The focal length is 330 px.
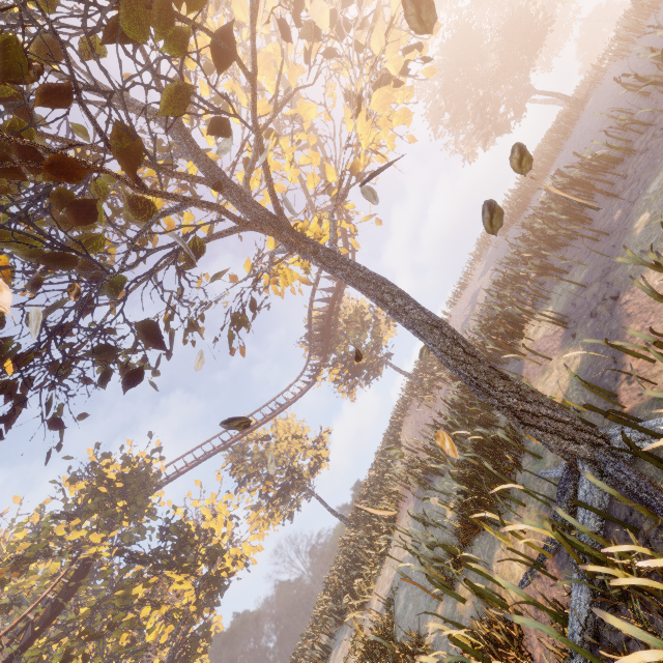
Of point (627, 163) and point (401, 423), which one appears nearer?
point (627, 163)

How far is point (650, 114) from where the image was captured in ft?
30.4

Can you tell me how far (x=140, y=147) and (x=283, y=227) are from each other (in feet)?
7.35

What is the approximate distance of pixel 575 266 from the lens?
9602 millimetres

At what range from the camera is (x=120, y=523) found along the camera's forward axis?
21641 mm

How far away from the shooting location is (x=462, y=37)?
27.2 m

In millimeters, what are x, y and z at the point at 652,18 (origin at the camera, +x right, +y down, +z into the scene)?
(15233, -14889, 15750)

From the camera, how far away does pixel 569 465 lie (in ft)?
14.8

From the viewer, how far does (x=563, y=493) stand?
472 cm

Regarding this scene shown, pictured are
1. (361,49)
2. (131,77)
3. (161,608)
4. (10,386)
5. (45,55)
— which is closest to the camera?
(131,77)

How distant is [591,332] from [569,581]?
5286 millimetres

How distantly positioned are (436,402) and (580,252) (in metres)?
12.8

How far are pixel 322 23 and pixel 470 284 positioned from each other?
32.3 meters

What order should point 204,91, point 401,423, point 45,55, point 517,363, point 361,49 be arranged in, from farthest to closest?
point 401,423, point 517,363, point 204,91, point 361,49, point 45,55

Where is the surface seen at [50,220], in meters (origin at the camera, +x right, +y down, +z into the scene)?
(-2.87, -1.13, 3.38)

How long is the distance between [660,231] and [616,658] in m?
6.89

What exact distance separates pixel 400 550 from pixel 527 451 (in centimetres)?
1008

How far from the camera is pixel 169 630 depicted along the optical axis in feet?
57.0

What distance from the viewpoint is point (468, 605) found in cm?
658

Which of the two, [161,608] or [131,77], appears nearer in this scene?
[131,77]

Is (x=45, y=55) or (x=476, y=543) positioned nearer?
(x=45, y=55)

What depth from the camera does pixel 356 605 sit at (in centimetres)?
1664

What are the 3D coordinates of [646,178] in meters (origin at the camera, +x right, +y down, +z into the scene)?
(7.40, -3.58, 7.78)
